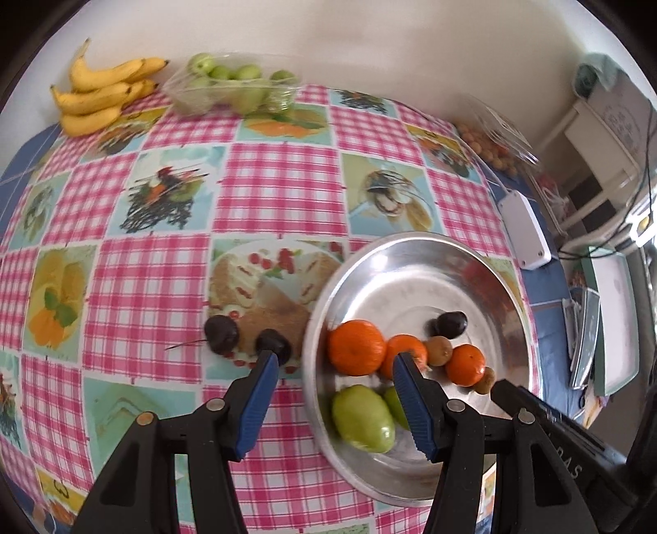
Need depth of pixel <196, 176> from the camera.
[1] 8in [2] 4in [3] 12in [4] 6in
1

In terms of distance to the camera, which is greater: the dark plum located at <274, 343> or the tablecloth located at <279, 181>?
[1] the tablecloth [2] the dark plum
1

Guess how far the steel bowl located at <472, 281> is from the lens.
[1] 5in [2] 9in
2

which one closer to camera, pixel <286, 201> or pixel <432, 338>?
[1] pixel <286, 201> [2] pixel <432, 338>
2

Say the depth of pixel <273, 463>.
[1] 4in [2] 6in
2

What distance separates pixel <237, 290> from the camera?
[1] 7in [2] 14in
1

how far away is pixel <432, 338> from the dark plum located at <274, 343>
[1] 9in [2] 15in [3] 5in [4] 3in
3

